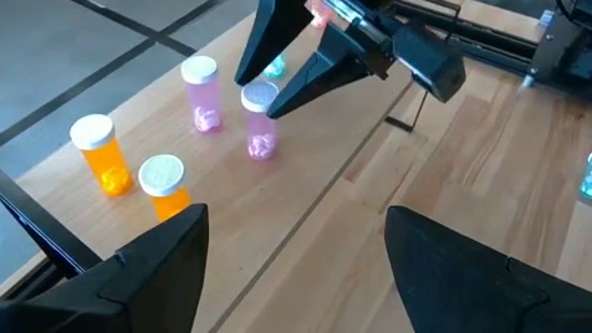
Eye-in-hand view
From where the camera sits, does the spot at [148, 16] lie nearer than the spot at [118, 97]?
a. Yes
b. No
b
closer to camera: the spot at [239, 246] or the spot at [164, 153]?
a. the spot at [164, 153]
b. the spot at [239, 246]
b
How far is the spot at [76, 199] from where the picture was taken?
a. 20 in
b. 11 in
b
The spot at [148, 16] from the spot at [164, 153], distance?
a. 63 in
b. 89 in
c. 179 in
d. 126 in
b
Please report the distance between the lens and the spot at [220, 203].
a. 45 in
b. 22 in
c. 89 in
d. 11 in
d
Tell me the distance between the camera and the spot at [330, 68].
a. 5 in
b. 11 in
b
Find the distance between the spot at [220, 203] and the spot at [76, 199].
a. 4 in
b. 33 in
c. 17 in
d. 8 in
a
